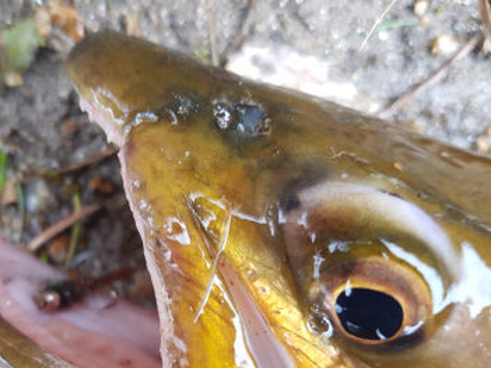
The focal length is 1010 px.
depth of the twig @ (x=431, y=79)
(Unit: centimeters) 12.5 centimeters
